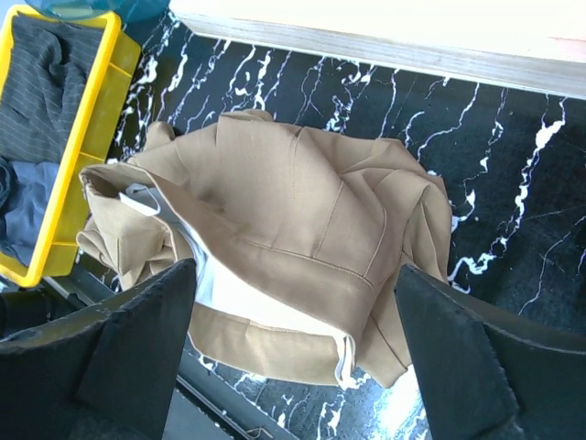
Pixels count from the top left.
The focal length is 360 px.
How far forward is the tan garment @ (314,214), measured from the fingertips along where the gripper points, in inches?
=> 4.2 in
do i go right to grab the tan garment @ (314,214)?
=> Yes
